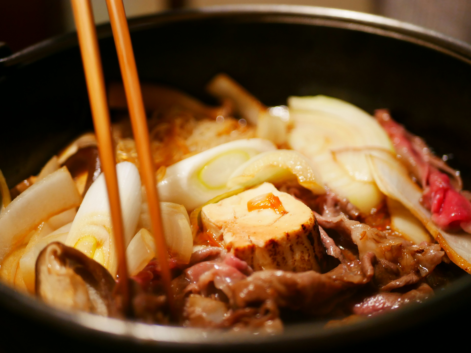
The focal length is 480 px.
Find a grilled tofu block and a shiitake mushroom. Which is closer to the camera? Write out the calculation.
Grilled tofu block: pixel (266, 229), depth ≈ 19.7 cm
Shiitake mushroom: pixel (74, 281), depth ≈ 17.1 cm
Comparison: 17.1 < 19.7
Closer: shiitake mushroom
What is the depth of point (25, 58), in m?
0.241
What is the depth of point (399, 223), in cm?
22.6
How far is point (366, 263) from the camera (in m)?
0.192
